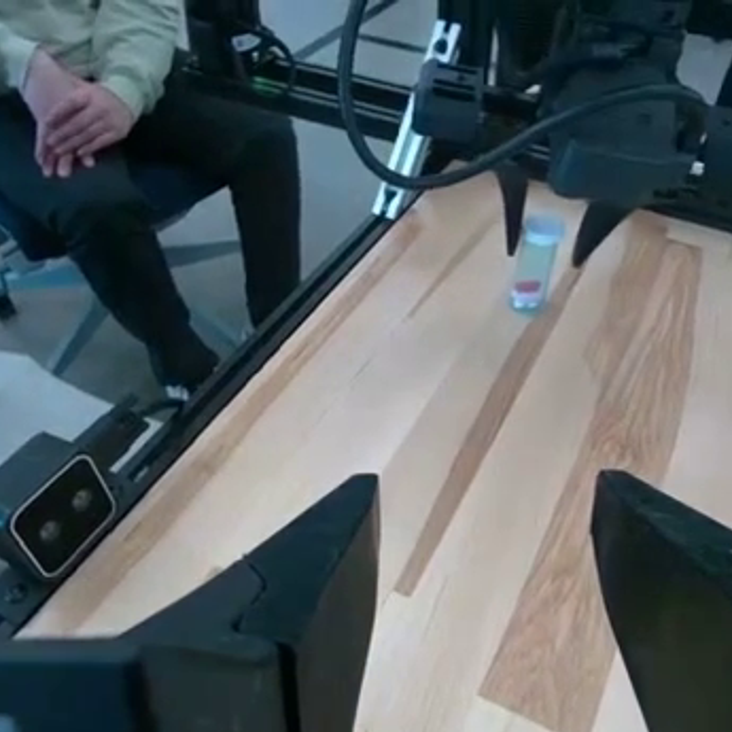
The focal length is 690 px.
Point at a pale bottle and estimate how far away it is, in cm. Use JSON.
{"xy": [533, 270], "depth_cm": 42.5}
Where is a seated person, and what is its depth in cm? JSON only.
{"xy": [77, 107], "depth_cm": 80.0}
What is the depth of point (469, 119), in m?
0.339
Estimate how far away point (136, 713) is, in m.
0.037
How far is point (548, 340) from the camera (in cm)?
43.4
